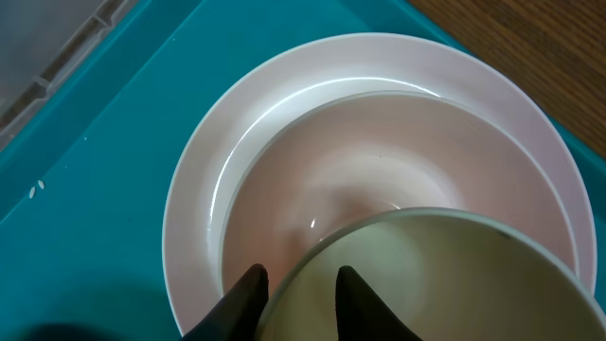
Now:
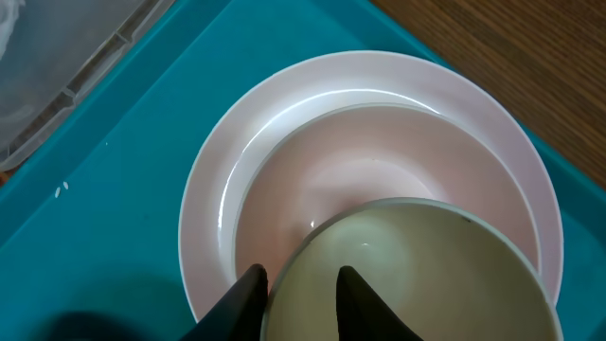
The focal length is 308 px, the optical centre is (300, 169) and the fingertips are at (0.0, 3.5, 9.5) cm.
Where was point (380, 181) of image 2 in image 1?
[387, 180]
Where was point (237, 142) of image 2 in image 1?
[229, 135]
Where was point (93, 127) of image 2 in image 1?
[69, 121]
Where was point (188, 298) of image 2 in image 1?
[172, 310]
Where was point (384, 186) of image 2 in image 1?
[392, 185]
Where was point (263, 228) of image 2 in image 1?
[257, 232]
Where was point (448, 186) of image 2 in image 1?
[464, 186]
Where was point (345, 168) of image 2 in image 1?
[348, 165]
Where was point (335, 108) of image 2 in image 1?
[337, 98]
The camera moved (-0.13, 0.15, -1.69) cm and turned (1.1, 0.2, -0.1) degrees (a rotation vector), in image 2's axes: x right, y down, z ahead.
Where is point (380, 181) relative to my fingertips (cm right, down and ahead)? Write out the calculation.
In image 1: (387, 180)
Lens distortion: small
With the camera's turn undone = (387, 180) rotated by (-1.1, -0.2, 0.1) degrees = (386, 186)
Parallax in x = 386 - 380 = 6 px, too small to triangulate
Depth by eye: about 16.3 cm
Right of the camera = (x - centre x) * depth / focal length = (380 - 300) * 16.3 / 308 = 4.2 cm
Down from the camera = (y - centre y) * depth / focal length = (181 - 169) * 16.3 / 308 = 0.6 cm
Offset = (right, down, depth) - fingertips = (4.2, 0.6, 16.3) - (0.0, 3.5, 9.5) = (4.2, -2.9, 6.8) cm
Between the fingers? no
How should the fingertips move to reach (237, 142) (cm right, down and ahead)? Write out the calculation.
In image 1: (229, 135)
Lens distortion: small, but the parallax is too slight for a reliable depth
Depth by eye: about 16.3 cm
Right of the camera = (x - centre x) * depth / focal length = (237 - 300) * 16.3 / 308 = -3.3 cm
Down from the camera = (y - centre y) * depth / focal length = (142 - 169) * 16.3 / 308 = -1.4 cm
Offset = (right, down, depth) - fingertips = (-3.3, -1.4, 16.3) - (0.0, 3.5, 9.5) = (-3.3, -4.9, 6.8) cm
Between the fingers? no
